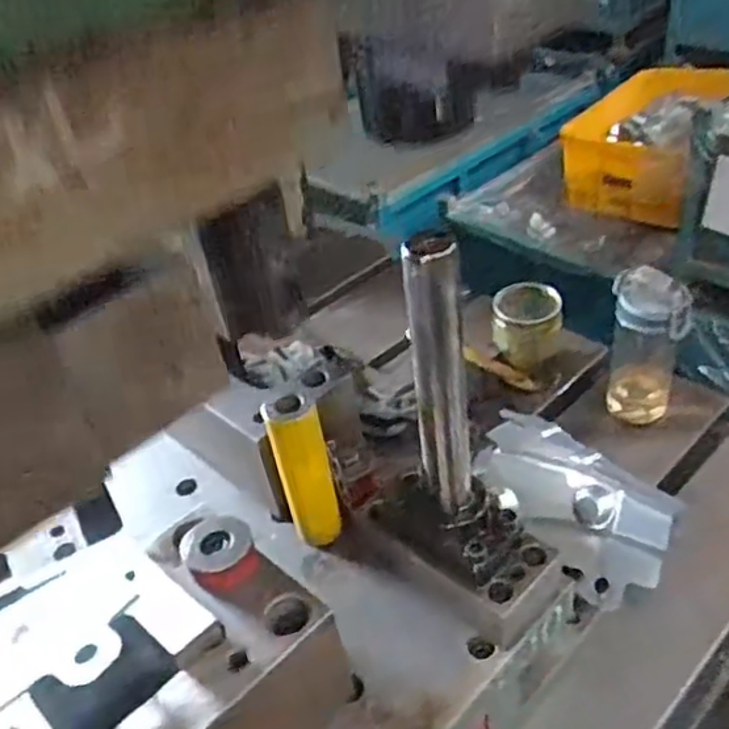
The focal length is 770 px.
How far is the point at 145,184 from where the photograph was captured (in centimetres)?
22.4

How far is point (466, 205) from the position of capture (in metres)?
2.284

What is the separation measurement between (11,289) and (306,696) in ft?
1.196

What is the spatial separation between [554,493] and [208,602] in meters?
0.339

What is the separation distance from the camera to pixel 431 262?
42.3cm

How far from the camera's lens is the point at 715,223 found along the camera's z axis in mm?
1629

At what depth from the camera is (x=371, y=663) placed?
1.818 ft

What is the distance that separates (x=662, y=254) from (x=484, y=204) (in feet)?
2.044

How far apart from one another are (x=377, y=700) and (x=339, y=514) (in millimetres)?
152

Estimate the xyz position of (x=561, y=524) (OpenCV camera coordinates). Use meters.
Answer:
(0.176, 0.143, 0.673)

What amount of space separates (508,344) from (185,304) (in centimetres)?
63.8

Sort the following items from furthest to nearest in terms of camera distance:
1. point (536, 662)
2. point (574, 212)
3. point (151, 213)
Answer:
point (574, 212) → point (536, 662) → point (151, 213)

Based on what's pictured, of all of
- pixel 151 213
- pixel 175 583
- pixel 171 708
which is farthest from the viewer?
pixel 175 583

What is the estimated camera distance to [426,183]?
246.5cm

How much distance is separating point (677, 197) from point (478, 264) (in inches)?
21.51

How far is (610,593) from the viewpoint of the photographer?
630 millimetres

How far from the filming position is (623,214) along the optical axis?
6.828 feet

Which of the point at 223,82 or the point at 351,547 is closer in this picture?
the point at 223,82

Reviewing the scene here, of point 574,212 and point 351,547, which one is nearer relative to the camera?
point 351,547

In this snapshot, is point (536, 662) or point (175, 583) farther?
point (536, 662)

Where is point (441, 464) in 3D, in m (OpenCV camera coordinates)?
(0.052, 0.067, 0.515)

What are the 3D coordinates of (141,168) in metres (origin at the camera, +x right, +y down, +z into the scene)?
(-0.062, -0.054, 0.221)

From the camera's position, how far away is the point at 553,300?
909mm
